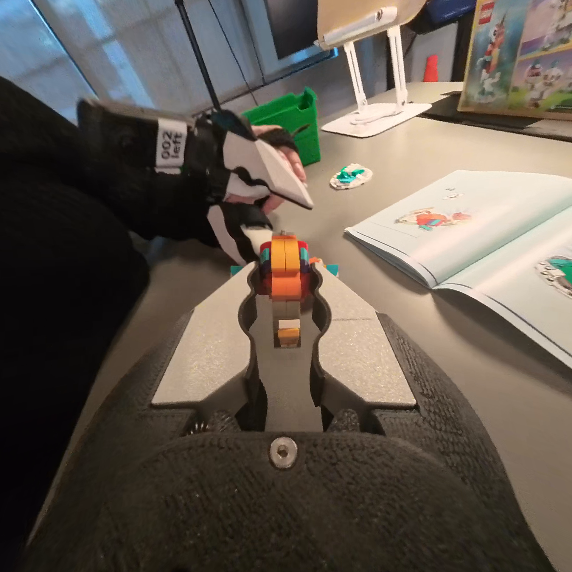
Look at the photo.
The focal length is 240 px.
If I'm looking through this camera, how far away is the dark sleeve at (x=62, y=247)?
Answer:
232 mm.
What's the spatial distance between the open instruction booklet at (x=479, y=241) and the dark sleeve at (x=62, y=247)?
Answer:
382 mm.
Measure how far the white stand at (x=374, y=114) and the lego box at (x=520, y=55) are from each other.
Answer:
276 mm.
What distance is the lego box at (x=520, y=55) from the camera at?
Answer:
325 mm.
